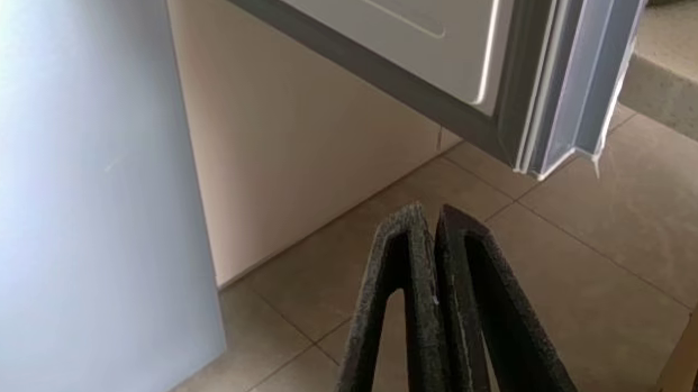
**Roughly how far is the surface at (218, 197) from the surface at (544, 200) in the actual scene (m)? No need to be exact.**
The 3D distance between the surface at (218, 197) and the surface at (544, 200) comes to 0.8 m.

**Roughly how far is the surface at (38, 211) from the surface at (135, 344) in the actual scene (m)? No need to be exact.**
The 3D distance between the surface at (38, 211) and the surface at (135, 344) comes to 0.3 m.

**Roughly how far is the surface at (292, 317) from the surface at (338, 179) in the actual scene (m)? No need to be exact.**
The 3D distance between the surface at (292, 317) and the surface at (338, 179) comes to 0.3 m.

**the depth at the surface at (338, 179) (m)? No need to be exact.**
Looking through the camera, the surface at (338, 179) is about 1.4 m away.

